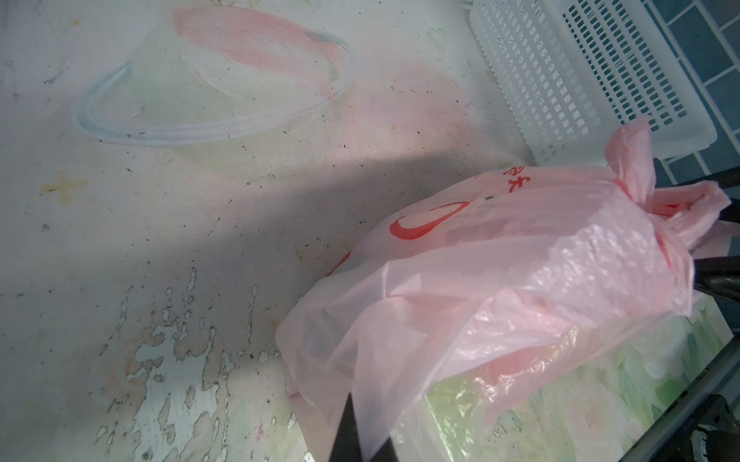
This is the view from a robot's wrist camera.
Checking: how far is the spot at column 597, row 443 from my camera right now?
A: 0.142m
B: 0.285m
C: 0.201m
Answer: B
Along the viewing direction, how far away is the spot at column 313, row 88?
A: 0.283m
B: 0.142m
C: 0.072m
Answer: A
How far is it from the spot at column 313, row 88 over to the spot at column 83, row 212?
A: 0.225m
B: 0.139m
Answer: A
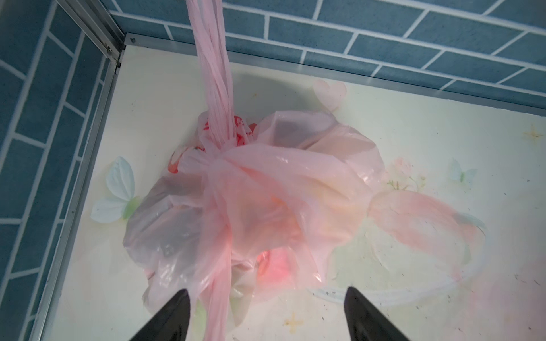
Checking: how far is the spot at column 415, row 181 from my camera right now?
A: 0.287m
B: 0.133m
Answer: A
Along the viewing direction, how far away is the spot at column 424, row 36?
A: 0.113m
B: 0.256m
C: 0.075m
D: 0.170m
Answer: B
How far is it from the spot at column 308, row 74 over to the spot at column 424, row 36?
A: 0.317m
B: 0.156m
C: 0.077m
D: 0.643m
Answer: B
